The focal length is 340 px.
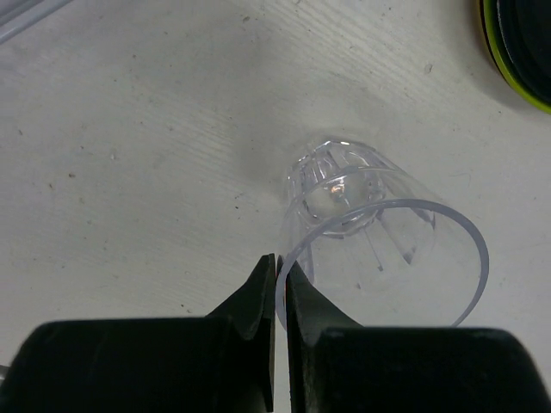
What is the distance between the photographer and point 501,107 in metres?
0.193

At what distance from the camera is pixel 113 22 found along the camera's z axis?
0.164m

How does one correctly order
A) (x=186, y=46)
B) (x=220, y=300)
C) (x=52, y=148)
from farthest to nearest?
(x=220, y=300) → (x=52, y=148) → (x=186, y=46)

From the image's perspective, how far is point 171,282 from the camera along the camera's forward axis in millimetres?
240

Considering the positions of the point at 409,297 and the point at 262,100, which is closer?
the point at 262,100

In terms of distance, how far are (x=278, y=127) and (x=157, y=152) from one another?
2.82 inches

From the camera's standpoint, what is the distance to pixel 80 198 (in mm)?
206

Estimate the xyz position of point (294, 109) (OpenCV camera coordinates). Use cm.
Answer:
(0.7, -5.7, 18.8)

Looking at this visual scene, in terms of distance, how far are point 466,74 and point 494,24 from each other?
37mm

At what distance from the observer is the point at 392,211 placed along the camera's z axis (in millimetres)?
217

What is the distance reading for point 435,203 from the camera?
0.213m

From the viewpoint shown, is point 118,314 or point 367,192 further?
point 118,314

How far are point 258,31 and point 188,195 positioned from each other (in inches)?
4.00

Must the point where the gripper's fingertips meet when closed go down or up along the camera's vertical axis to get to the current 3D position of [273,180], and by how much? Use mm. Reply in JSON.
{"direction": "up", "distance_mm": 37}

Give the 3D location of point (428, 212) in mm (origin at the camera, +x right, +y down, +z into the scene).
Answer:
(95, 1, 219)

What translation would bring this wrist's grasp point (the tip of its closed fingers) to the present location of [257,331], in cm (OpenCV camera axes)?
(-0.4, 0.7, -8.0)

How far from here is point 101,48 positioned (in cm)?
16.8

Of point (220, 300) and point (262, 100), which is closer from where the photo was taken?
point (262, 100)

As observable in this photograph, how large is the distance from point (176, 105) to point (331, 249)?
0.131 metres

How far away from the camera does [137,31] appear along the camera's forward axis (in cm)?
16.6

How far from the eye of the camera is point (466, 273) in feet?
0.808

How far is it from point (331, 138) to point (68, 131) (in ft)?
0.487

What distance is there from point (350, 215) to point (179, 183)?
0.354ft

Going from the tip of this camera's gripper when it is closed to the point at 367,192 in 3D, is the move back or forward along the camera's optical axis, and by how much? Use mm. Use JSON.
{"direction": "forward", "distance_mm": 60}

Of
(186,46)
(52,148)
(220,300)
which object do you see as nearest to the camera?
(186,46)

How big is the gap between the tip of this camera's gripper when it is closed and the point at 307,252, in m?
0.081

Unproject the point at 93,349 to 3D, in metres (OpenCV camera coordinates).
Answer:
(-0.018, 0.013, 0.032)
